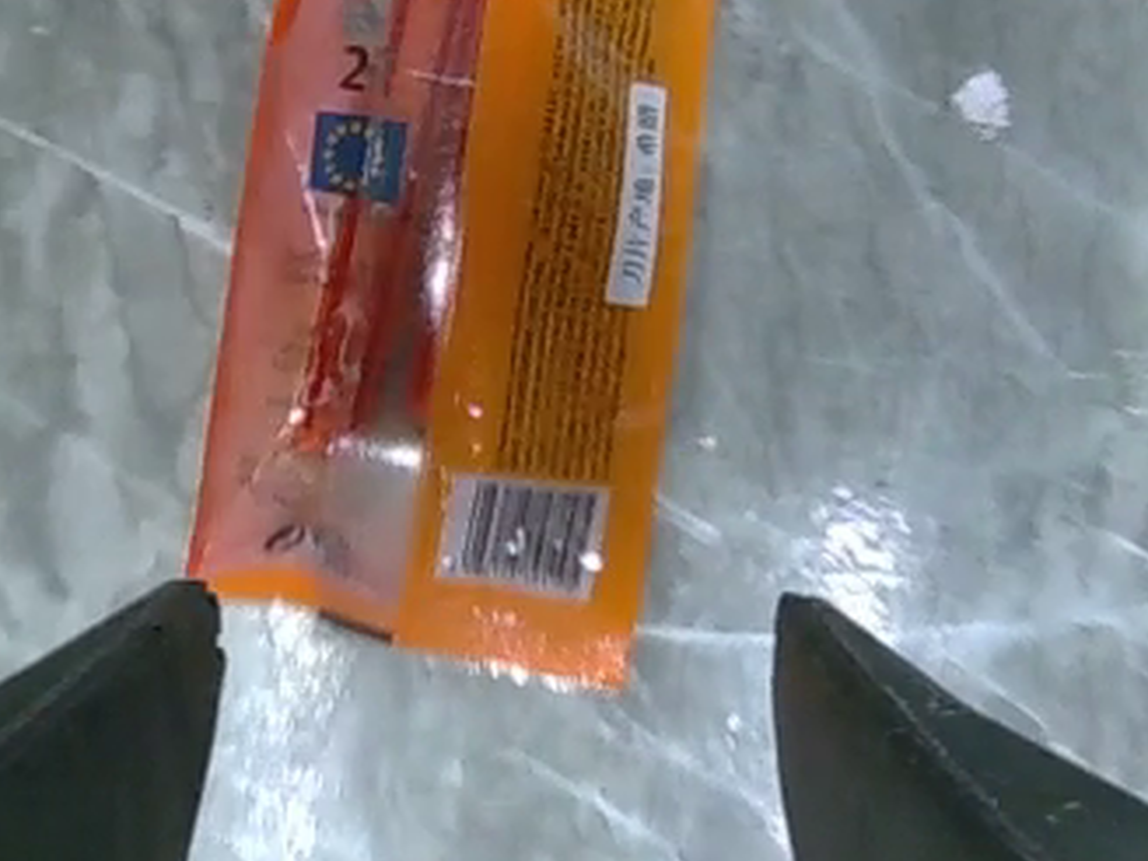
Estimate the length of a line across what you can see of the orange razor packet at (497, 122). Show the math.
Real size ≈ 6.6 cm
Edge pixels: (261, 90), (695, 150)
Apparent size = √((695 − 261)² + (150 − 90)²) = 438 px
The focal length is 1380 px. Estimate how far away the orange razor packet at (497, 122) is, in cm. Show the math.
Distance = focal length × real size ÷ apparent size = 1380 × 6.6 ÷ 438 = 20.8 cm
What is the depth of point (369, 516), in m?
0.214
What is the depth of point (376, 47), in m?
0.198
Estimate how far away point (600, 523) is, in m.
0.215
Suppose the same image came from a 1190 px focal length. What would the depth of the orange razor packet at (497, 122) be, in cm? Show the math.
Distance = focal length × real size ÷ apparent size = 1190 × 6.6 ÷ 438 = 17.9 cm
